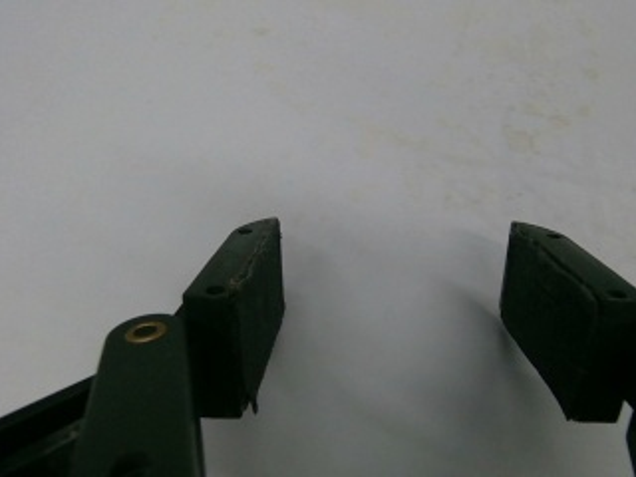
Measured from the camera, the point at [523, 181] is 13 cm away.
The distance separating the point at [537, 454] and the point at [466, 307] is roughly 4 cm.
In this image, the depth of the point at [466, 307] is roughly 11 cm.
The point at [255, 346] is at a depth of 7 cm.
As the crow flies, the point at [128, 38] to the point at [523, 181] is 15 cm.
